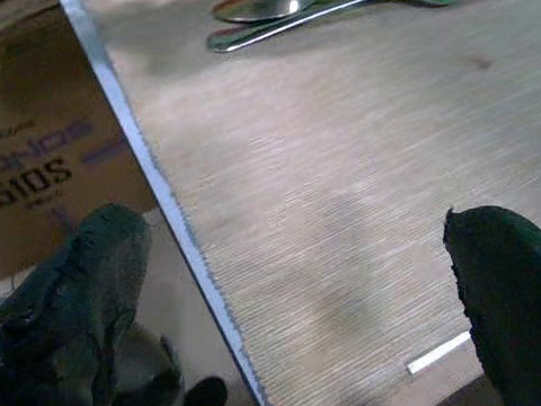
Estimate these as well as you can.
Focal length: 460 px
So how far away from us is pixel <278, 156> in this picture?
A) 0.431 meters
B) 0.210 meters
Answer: B
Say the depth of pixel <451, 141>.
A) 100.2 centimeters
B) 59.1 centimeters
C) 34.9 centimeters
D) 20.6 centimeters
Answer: D
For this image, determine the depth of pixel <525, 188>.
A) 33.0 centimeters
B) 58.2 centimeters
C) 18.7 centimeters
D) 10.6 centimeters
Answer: C
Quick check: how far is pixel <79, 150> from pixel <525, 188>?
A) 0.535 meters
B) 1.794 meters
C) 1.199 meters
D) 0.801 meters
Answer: D
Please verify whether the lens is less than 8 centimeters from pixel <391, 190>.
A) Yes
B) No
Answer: B
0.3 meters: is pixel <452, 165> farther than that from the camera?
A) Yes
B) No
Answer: B
